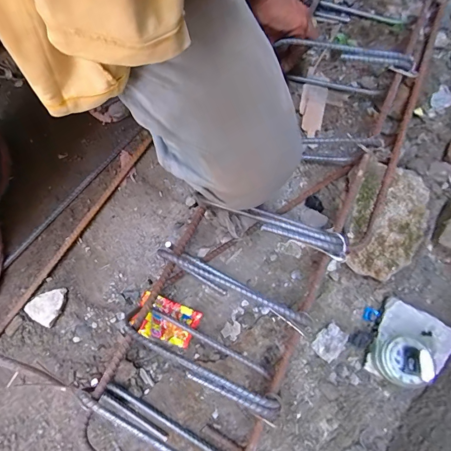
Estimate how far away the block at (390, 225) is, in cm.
51.9
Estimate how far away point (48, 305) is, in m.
0.496
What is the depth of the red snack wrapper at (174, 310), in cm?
50.1
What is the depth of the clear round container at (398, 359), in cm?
43.0
